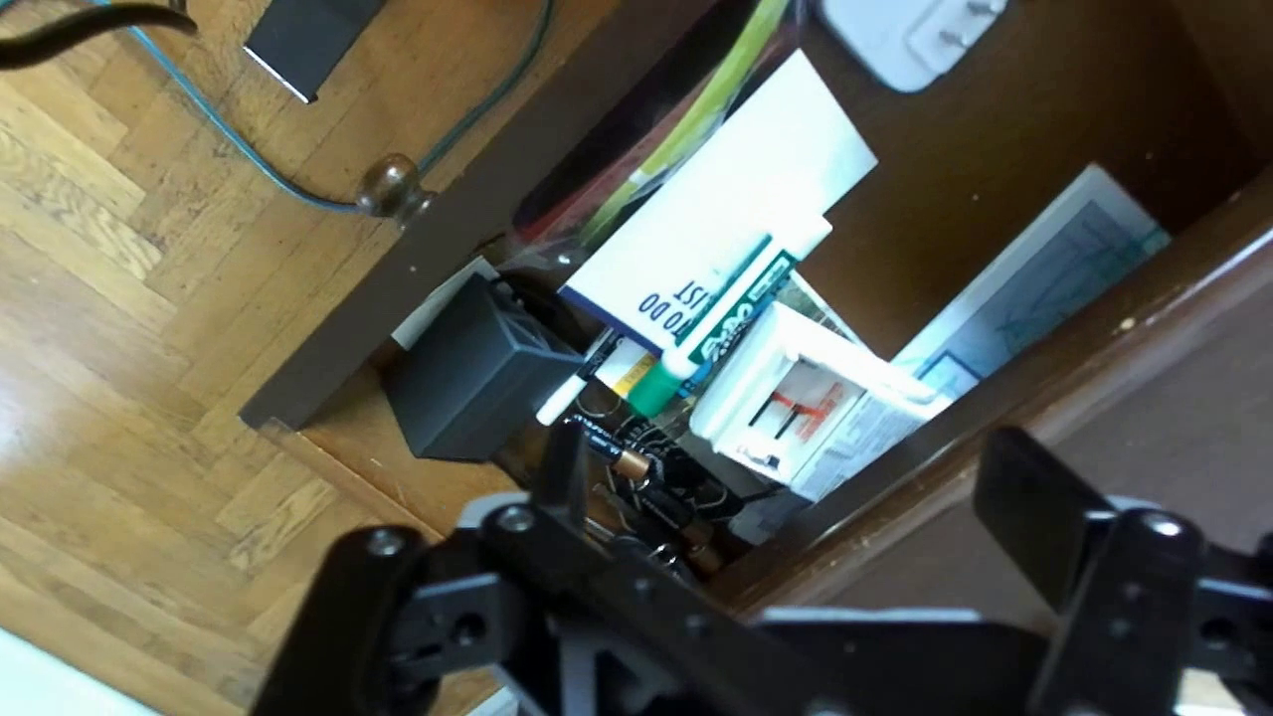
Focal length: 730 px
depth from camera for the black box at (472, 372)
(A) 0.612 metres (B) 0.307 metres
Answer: (B) 0.307 metres
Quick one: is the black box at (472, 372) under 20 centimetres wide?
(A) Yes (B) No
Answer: (A) Yes
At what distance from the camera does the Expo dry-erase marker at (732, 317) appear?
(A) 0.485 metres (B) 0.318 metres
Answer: (B) 0.318 metres
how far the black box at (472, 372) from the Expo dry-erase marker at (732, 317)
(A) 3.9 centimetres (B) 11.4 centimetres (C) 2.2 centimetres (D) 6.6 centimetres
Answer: (B) 11.4 centimetres
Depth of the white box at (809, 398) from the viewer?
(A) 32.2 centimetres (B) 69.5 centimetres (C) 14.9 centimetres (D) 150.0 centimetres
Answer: (A) 32.2 centimetres
